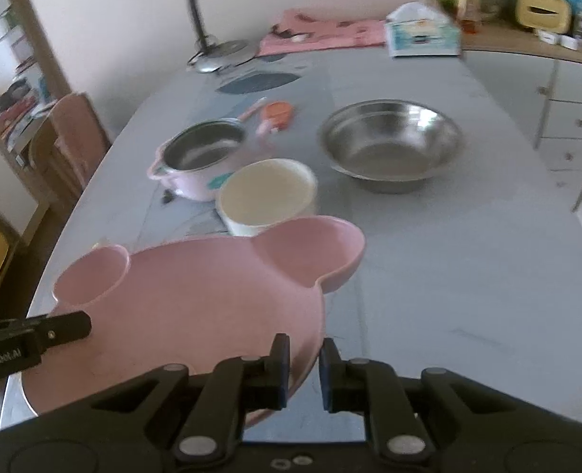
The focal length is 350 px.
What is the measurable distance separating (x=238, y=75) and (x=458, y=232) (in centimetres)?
64.8

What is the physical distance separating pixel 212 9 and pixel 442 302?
105.9 centimetres

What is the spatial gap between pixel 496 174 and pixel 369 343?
11.93 inches

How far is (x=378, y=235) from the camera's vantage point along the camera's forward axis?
0.40 m

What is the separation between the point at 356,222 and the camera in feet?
1.35

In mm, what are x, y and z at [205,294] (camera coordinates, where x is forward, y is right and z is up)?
(198, -50, -33)

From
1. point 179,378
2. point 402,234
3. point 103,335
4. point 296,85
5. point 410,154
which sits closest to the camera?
point 179,378

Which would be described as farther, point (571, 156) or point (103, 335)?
point (571, 156)

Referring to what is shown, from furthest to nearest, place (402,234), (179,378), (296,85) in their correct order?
(296,85), (402,234), (179,378)

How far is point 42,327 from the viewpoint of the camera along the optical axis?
0.526 feet

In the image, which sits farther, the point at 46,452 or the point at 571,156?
the point at 571,156

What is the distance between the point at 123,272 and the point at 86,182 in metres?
1.05

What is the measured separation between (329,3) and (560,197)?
2.898ft

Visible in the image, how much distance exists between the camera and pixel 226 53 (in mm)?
846

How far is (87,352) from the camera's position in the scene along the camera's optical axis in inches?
6.90

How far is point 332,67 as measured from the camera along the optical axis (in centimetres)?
72.1

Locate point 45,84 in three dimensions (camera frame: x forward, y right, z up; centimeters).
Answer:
(223.0, -206.0, 131.8)

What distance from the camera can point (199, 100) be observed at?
0.73 meters

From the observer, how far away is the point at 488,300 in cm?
31.3

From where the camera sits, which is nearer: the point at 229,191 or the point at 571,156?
the point at 229,191

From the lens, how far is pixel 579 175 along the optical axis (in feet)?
3.04

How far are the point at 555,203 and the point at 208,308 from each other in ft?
1.46

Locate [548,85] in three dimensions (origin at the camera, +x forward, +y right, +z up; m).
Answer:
(0.709, 0.693, 0.430)
